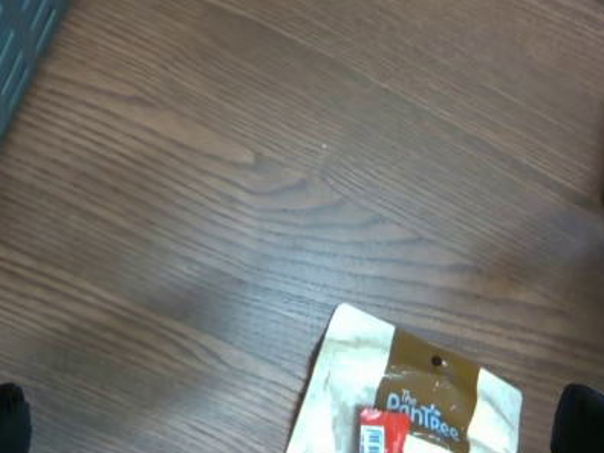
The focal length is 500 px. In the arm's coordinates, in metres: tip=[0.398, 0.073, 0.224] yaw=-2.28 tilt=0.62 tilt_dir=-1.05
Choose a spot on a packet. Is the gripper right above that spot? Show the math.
Packet: pixel (381, 371)
Spot straight below the gripper: (198, 332)
Offset right in the picture ≈ 0.118 m
Offset up in the picture ≈ -0.025 m
Picture right, in the arm's axes = (cos(yaw), sin(yaw)) = (cos(-2.28), sin(-2.28)) = (-0.651, -0.759)
Picture up, in the arm's axes = (-sin(yaw), cos(yaw)) = (0.759, -0.651)
Move = offset right × picture right + offset up × picture up = 0.118 × (-0.651, -0.759) + (-0.025) × (0.759, -0.651) = (-0.096, -0.073) m
Target = tip + move = (0.398, 0.073) + (-0.096, -0.073) = (0.302, 0.000) m
Distance to move = √((-0.096)² + (-0.073)²) = 0.121 m
Lined up (within 0.02 m)? 0.121 ≥ 0.02, so no
